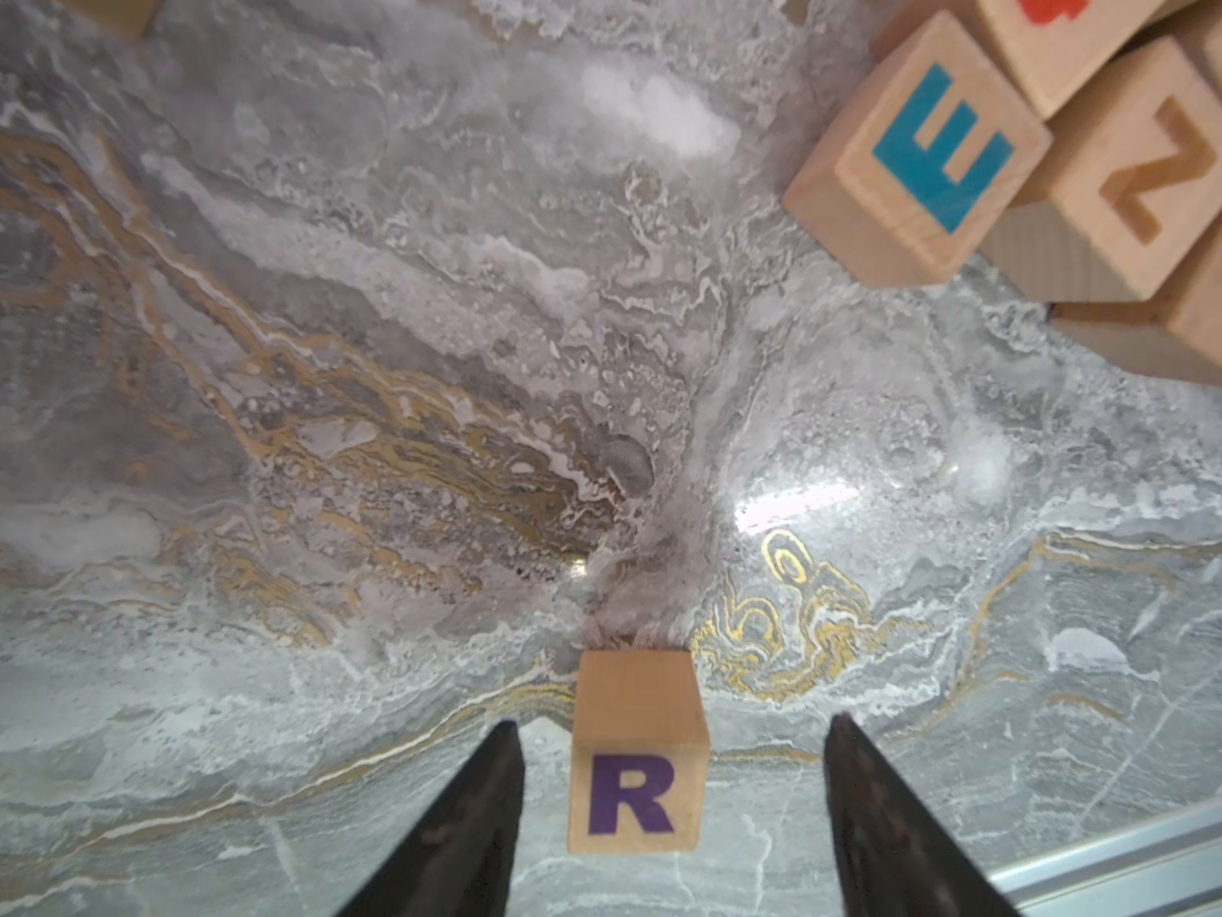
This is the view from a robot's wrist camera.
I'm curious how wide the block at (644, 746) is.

2.9 cm

